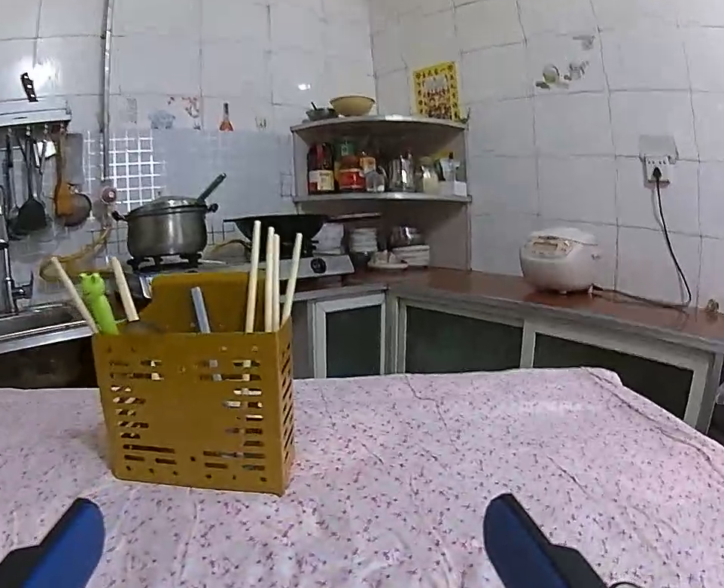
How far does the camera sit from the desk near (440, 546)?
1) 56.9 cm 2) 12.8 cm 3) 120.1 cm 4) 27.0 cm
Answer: 4
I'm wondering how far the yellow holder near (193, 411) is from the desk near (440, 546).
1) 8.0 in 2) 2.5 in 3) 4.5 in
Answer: 1
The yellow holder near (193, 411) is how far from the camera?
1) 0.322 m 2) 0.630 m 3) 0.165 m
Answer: 1
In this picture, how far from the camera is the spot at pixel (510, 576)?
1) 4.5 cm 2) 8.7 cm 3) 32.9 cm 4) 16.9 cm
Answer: 2
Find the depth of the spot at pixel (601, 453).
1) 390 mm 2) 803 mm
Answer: 1
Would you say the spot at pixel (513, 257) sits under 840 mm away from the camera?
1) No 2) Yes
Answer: 1
